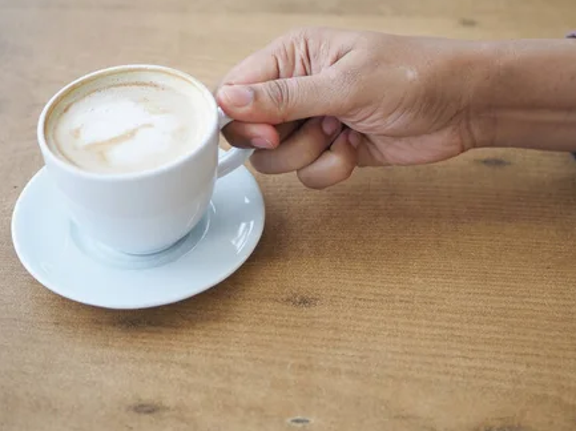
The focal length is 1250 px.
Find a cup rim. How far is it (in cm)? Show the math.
Pixel: (129, 174)
Edges: (37, 137), (217, 108)
Size in the image = √((217 − 37)² + (137 − 108)²) = 182 px
Physical size ≈ 9.4 cm
Depth = focal length × physical size ÷ size in the image = 1250 × 9.4 ÷ 182 = 64.6 cm
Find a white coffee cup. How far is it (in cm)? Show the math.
Pixel: (146, 190)
Edges: (72, 220), (229, 119)
Size in the image = √((229 − 72)² + (220 − 119)²) = 187 px
Physical size ≈ 9.8 cm
Depth = focal length × physical size ÷ size in the image = 1250 × 9.8 ÷ 187 = 65.5 cm
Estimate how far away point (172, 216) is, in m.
0.663
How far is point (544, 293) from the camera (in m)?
0.685
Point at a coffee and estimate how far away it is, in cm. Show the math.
Pixel: (127, 125)
Edges: (47, 135), (206, 115)
Size in the image = √((206 − 47)² + (135 − 115)²) = 160 px
Physical size ≈ 8.8 cm
Depth = focal length × physical size ÷ size in the image = 1250 × 8.8 ÷ 160 = 68.8 cm
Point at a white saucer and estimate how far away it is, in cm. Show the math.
Pixel: (132, 272)
Edges: (20, 256), (257, 242)
Size in the image = √((257 − 20)² + (256 − 242)²) = 237 px
Physical size ≈ 13.0 cm
Depth = focal length × physical size ÷ size in the image = 1250 × 13.0 ÷ 237 = 68.6 cm
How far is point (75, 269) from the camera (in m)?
0.679
